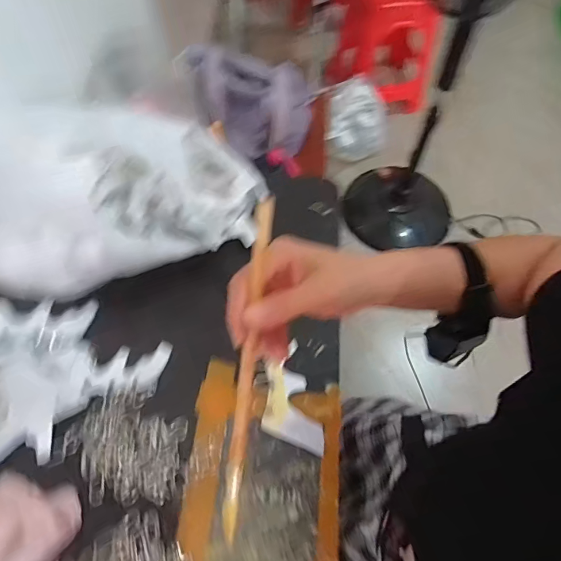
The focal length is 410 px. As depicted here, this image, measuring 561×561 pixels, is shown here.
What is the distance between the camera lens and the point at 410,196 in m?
1.613

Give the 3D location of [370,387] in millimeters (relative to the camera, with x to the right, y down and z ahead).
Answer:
(323, 383, 1456)

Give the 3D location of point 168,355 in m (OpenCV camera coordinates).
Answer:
(-0.176, 0.117, 0.634)

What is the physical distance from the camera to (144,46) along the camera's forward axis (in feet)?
6.062

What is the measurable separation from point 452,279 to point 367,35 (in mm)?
1689

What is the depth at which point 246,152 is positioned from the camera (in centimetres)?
97.7

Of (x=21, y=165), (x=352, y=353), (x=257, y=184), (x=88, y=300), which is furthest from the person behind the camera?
(x=352, y=353)

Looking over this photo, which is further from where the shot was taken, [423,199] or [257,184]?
[423,199]

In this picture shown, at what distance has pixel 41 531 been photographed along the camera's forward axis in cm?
51.2

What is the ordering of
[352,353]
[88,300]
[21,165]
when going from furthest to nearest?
[352,353] > [88,300] > [21,165]

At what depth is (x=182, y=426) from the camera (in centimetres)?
58.1

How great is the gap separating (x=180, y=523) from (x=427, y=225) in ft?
4.624

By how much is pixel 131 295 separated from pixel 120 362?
13.0cm

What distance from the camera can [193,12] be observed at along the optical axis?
1678mm

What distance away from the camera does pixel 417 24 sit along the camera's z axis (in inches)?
62.94

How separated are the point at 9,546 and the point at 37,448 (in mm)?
118

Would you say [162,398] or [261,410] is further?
[162,398]

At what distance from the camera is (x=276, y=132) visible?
924mm

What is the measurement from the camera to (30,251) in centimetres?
57.9

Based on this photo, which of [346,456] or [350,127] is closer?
[346,456]

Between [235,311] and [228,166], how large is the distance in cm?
48.8

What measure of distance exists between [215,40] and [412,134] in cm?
97.2

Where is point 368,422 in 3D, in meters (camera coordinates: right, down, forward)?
(0.157, 0.254, 0.724)
